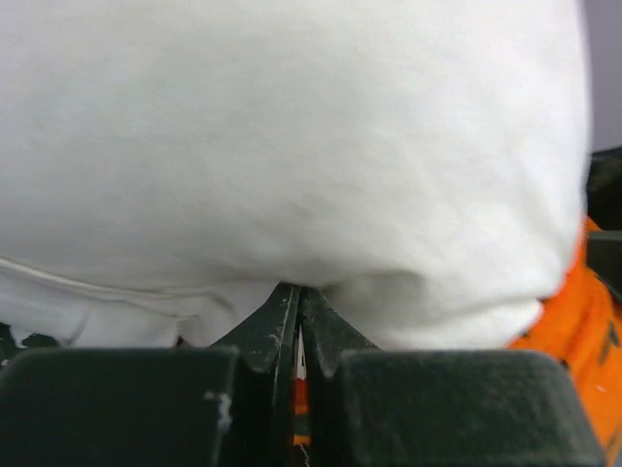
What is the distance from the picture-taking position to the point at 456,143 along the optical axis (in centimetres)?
13.2

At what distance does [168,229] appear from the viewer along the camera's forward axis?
0.412 ft

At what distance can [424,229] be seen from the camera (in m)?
0.133

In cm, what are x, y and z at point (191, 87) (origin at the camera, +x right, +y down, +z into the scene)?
(-3.3, -4.4, 11.2)

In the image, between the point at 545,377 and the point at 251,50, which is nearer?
the point at 545,377

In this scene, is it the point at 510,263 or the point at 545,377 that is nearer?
the point at 545,377

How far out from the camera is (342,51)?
0.117m

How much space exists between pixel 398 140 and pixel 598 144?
737 millimetres

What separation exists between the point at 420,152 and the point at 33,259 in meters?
0.138

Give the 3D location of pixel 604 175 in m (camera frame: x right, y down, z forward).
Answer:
(0.249, -0.050, 0.313)

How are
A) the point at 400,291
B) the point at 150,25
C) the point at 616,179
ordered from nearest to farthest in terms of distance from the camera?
the point at 150,25 < the point at 400,291 < the point at 616,179

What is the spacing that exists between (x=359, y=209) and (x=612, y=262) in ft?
0.725

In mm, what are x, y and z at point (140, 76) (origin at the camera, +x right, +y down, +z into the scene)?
(-48, -47, 112)

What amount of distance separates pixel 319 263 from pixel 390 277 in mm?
27

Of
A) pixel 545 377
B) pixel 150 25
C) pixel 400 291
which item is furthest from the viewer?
pixel 400 291

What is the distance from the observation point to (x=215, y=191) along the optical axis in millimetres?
121

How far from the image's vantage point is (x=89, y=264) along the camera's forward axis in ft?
0.434

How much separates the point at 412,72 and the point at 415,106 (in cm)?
1.1

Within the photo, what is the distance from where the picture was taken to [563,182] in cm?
16.8

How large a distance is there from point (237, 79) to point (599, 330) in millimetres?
250

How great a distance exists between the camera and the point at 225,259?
133mm

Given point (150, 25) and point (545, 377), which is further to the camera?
point (150, 25)

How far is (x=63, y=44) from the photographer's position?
0.109 m
